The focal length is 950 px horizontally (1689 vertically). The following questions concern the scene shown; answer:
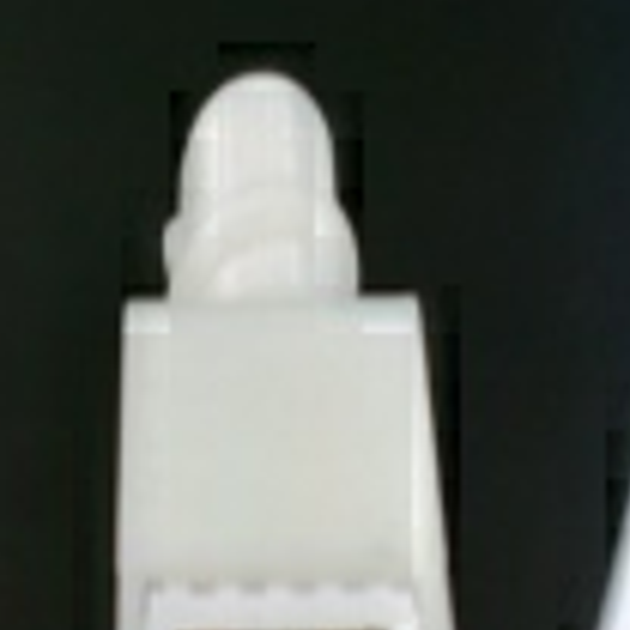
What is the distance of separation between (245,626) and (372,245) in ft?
0.26

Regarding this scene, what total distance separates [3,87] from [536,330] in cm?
9.2

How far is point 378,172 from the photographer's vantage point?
0.17 m

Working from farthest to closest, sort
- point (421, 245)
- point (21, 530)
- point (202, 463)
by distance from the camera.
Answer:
point (421, 245), point (21, 530), point (202, 463)

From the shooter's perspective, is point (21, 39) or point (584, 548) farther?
point (21, 39)

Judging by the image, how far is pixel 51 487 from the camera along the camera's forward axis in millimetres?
134

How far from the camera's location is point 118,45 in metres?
0.17

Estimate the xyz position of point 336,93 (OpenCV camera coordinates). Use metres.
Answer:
(0.004, -0.022, 0.171)

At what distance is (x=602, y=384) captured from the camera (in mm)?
153

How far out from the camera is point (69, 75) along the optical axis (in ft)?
0.54

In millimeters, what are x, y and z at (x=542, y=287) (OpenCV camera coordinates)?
(37, -2, 160)

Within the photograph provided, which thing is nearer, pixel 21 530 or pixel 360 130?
pixel 21 530

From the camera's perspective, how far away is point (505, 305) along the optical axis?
0.16 meters

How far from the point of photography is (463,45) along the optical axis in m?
0.18

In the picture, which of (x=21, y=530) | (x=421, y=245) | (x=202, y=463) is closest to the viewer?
(x=202, y=463)

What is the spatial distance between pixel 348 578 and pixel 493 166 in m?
0.09

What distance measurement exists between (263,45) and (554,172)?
0.05 m

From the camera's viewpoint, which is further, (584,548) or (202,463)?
(584,548)

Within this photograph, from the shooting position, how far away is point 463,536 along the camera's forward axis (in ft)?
0.46

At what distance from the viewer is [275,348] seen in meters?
0.09

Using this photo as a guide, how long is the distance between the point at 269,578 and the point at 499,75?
0.348ft

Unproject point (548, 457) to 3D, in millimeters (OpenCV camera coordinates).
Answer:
(35, 12, 147)

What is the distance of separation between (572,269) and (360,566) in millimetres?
86
